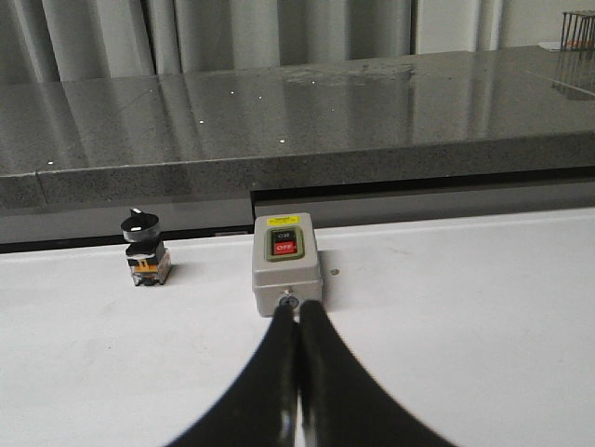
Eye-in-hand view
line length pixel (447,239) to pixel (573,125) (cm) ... 18.9
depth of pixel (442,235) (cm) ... 50.5
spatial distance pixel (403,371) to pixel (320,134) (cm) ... 30.4
